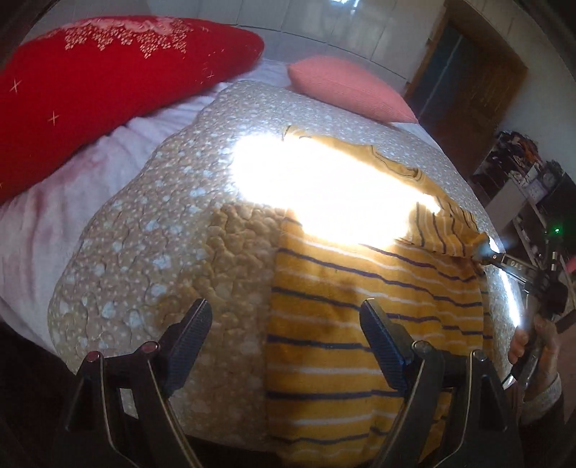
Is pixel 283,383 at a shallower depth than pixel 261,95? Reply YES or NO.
YES.

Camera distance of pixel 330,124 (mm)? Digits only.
464

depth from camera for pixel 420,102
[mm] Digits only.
2269

